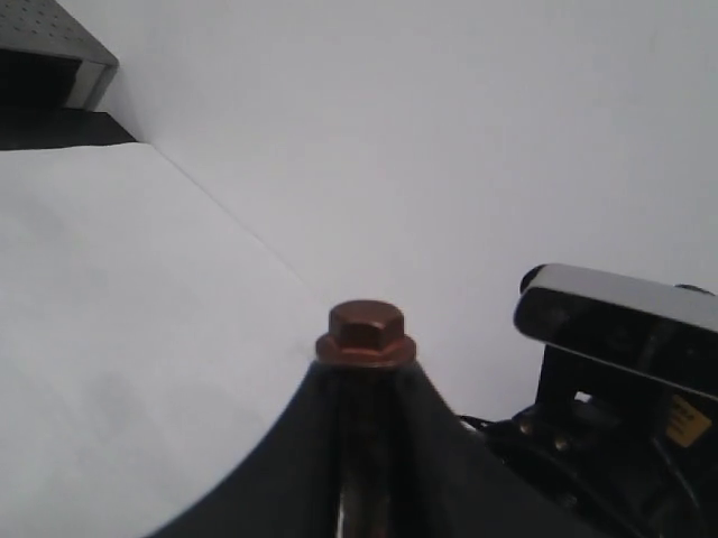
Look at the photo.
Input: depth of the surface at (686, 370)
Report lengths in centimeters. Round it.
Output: 16 centimeters
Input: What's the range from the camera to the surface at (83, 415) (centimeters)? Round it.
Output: 38 centimeters
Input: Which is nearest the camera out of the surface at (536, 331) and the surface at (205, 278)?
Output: The surface at (536, 331)
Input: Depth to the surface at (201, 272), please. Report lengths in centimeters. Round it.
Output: 58 centimeters
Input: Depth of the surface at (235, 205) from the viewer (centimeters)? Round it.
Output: 69 centimeters
